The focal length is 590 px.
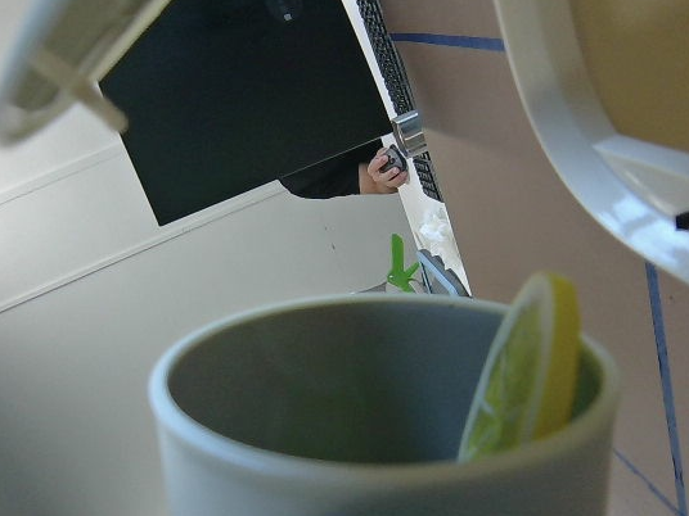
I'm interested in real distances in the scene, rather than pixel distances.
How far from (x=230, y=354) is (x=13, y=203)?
106.53 inches

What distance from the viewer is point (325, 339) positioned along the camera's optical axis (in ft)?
0.458

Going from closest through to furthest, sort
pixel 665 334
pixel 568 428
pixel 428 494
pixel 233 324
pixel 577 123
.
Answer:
pixel 428 494, pixel 568 428, pixel 233 324, pixel 577 123, pixel 665 334

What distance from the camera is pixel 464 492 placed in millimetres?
78

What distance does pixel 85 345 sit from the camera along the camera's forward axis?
8.977 ft

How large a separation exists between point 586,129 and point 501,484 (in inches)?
4.42

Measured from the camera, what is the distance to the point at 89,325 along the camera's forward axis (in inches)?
106.60

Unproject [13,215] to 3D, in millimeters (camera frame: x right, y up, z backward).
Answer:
(-1396, 182, -2469)

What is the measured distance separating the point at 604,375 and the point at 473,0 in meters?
0.396

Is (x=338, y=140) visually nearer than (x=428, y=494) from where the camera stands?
No

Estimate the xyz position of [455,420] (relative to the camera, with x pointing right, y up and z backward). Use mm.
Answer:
(27, -40, -145)

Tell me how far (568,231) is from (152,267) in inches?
95.90

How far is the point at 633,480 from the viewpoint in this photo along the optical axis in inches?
22.82

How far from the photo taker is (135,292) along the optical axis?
8.879 feet

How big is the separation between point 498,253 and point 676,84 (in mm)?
524

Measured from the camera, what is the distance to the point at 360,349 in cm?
14.2

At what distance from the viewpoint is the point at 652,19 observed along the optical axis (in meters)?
0.164

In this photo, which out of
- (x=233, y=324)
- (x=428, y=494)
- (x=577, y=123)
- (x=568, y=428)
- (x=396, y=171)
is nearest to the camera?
(x=428, y=494)

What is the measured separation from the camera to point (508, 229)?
618 mm

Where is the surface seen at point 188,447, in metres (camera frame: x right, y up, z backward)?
(-0.024, -0.029, -0.089)

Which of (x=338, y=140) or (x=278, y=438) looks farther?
(x=338, y=140)

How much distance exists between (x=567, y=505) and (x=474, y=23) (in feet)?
1.550

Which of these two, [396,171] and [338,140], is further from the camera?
[396,171]
